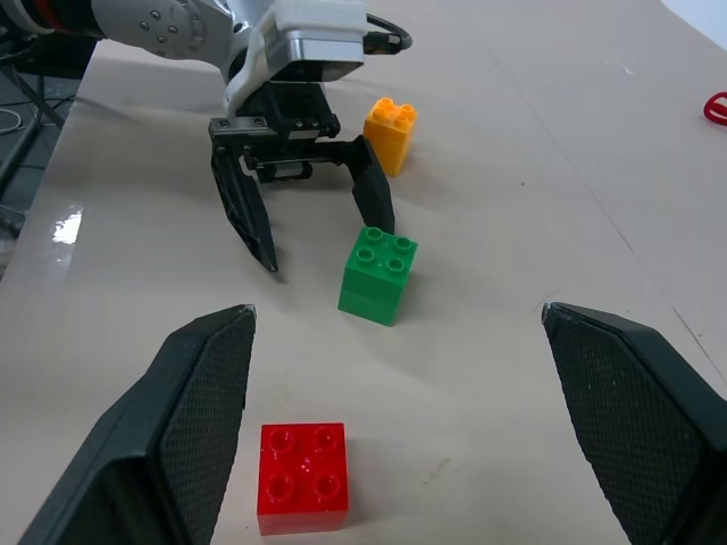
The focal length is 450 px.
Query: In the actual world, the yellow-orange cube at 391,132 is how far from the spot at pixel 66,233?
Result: 19.7 cm
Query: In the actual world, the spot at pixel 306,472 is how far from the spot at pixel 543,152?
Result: 31.4 cm
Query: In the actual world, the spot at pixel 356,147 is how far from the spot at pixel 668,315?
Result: 21.2 cm
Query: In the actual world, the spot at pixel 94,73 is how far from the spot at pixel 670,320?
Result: 43.3 cm
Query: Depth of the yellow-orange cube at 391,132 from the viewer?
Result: 28.6 cm
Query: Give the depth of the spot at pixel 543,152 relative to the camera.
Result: 35.9 cm
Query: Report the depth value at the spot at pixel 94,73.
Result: 33.8 cm
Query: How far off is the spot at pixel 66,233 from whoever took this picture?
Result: 23.9 cm
